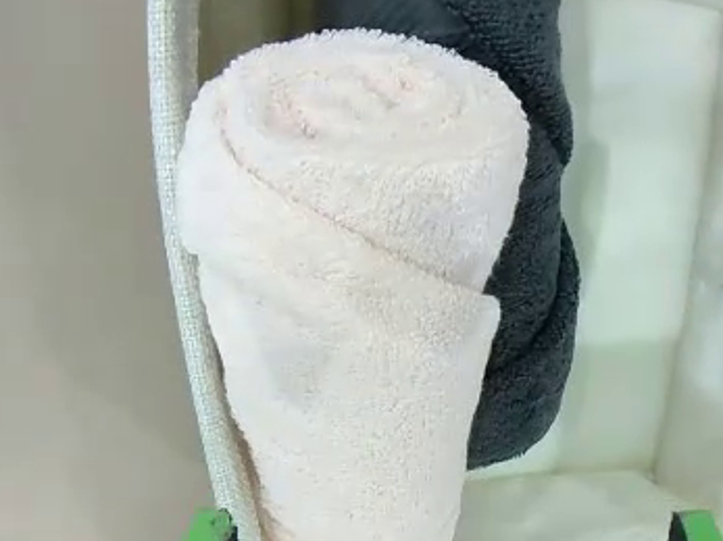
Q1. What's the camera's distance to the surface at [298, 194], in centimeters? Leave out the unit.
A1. 14.5

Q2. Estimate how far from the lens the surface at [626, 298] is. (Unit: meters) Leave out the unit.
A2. 0.317

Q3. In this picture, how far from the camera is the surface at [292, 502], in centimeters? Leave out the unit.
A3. 19.3

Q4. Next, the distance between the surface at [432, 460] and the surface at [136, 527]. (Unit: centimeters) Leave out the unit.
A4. 22.3

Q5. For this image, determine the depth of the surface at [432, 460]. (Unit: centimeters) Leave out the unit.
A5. 18.1

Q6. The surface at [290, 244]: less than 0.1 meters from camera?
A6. no

